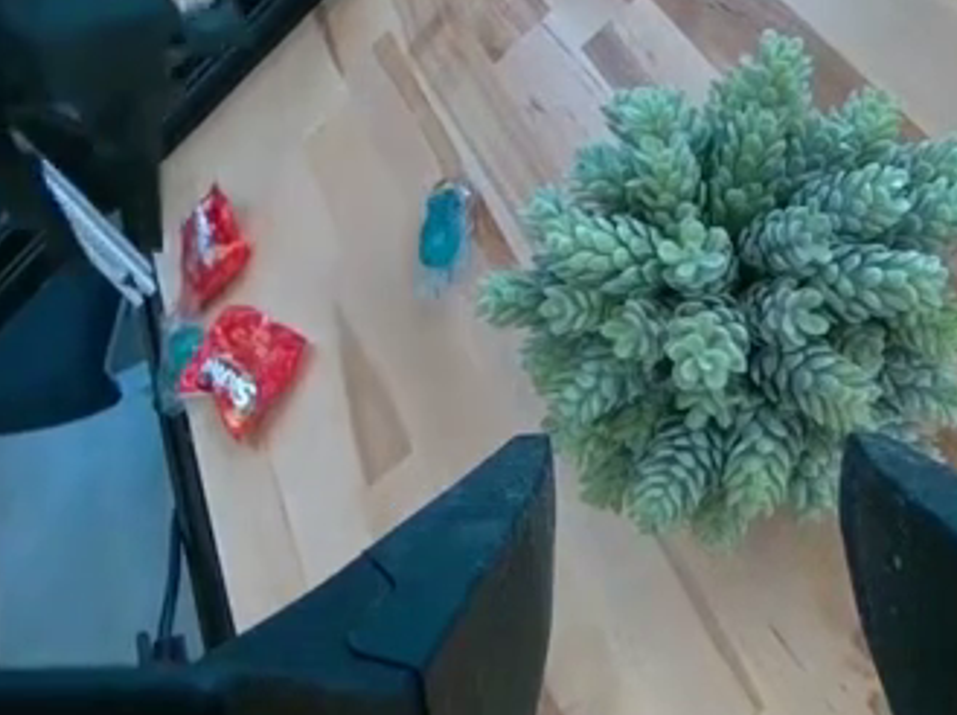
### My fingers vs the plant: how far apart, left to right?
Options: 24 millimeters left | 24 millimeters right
24 millimeters right

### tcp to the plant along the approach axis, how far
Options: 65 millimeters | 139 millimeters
139 millimeters

